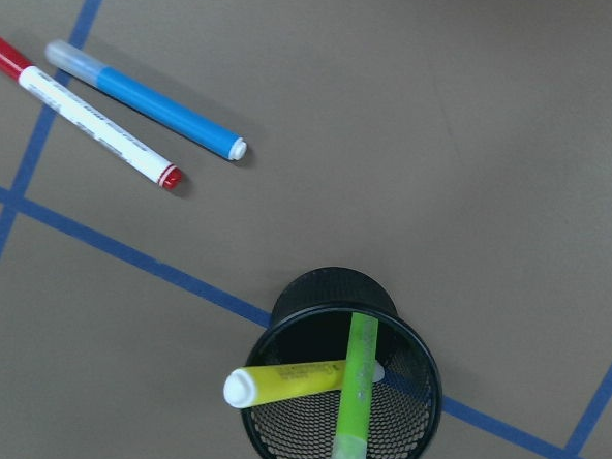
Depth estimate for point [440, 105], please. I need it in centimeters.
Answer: roughly 29.0cm
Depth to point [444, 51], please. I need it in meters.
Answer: roughly 0.287m
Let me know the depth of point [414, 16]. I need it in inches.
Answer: roughly 11.2in
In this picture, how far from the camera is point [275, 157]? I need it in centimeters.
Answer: roughly 29.7cm
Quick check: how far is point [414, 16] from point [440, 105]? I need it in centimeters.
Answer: roughly 5.6cm
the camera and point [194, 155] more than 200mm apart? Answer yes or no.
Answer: yes
